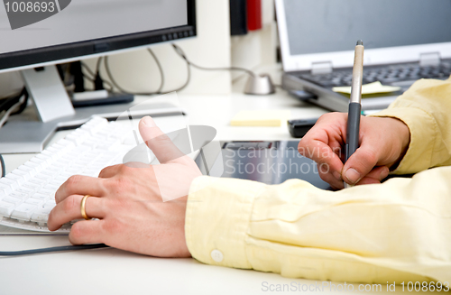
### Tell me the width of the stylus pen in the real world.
0.011 m

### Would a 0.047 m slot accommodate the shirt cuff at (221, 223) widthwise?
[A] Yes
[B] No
[B] No

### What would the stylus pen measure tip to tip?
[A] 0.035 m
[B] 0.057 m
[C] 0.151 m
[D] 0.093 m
[C] 0.151 m

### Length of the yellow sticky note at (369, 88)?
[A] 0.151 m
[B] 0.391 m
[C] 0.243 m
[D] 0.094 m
[D] 0.094 m

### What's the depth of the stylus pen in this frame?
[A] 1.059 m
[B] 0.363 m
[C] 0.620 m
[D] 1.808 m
[C] 0.620 m

